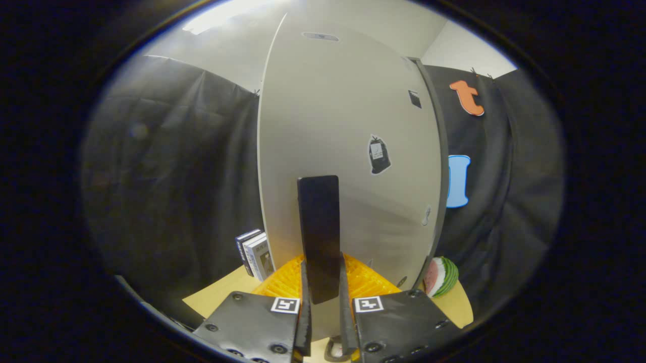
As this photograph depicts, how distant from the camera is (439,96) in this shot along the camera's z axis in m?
0.589

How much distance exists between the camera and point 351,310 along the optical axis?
0.059 m

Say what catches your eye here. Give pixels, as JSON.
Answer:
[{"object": "shoe cabinet door", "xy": [348, 151]}]
